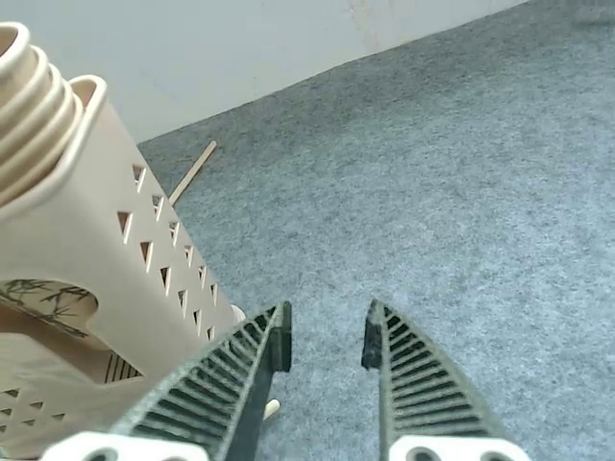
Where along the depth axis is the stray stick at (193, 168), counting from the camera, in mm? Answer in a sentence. In camera coordinates, the stray stick at (193, 168) has a depth of 391 mm.
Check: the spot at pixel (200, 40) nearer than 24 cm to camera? No
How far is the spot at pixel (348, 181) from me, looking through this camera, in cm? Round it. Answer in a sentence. The spot at pixel (348, 181) sits 34 cm from the camera.
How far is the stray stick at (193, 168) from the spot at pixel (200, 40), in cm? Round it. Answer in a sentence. The actual distance between the stray stick at (193, 168) and the spot at pixel (200, 40) is close to 12 cm.
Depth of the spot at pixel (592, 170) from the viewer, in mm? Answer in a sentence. The spot at pixel (592, 170) appears at a camera distance of 294 mm.
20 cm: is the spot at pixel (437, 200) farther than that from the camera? Yes
